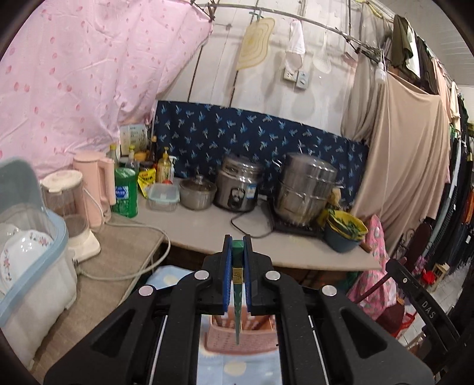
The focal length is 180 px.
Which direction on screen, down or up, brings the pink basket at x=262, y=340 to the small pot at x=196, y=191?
Up.
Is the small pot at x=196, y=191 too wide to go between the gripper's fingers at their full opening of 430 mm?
No.
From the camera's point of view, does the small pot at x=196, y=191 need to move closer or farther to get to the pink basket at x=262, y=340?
Closer.
